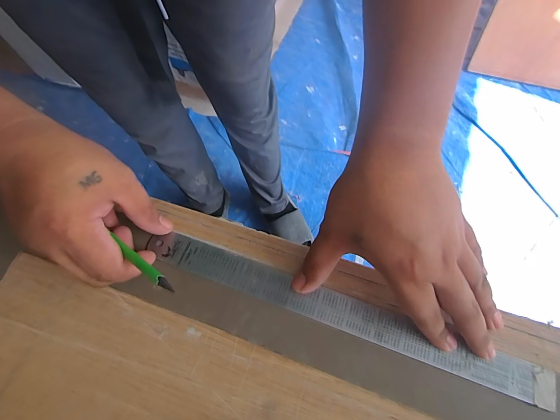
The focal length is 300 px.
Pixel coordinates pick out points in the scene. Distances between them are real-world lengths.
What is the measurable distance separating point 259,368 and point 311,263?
0.089 meters

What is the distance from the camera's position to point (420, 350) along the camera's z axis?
227 mm

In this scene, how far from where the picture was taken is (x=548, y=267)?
0.983m

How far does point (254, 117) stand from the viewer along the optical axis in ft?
1.977

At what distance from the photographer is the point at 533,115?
3.830ft

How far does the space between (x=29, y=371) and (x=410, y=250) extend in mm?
293

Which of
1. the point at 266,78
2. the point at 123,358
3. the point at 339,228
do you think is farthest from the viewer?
the point at 266,78

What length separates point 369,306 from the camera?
242 mm

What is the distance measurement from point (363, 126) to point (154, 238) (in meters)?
0.199

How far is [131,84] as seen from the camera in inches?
18.77

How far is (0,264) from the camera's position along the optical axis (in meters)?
0.260

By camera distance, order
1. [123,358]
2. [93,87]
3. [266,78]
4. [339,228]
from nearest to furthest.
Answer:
[339,228]
[123,358]
[93,87]
[266,78]

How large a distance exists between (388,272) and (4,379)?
29.5cm

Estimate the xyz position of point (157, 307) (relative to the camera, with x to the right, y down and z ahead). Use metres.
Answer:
(-0.100, 0.080, 0.247)

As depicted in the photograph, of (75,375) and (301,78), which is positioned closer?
(75,375)

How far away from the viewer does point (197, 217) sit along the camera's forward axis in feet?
0.918

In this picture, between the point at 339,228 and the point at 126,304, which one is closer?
the point at 339,228

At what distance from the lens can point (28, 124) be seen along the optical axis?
0.207 m

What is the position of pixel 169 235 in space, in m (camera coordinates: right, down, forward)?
(-0.099, 0.023, 0.272)

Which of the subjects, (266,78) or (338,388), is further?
(266,78)

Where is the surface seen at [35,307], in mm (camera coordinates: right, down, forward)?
(-204, 81, 252)

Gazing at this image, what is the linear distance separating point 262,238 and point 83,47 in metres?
0.375

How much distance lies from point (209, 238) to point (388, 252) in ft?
0.513
